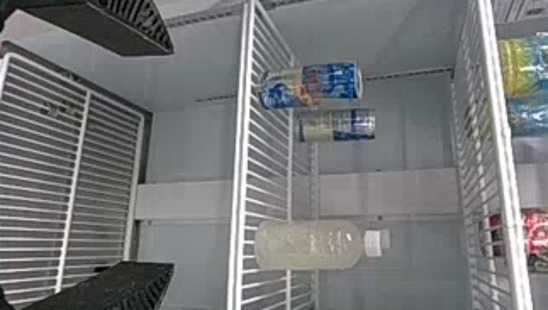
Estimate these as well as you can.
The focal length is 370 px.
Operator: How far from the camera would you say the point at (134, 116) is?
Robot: Roughly 94.4 centimetres.
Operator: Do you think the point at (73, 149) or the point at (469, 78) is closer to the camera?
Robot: The point at (469, 78).
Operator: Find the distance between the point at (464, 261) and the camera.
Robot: Roughly 62.8 centimetres.
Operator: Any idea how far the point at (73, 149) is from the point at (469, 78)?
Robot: Roughly 73.8 centimetres.
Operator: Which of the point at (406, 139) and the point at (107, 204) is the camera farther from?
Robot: The point at (107, 204).
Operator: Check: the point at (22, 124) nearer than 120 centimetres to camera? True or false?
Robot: True.
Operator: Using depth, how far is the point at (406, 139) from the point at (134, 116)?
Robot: Roughly 65.1 centimetres.
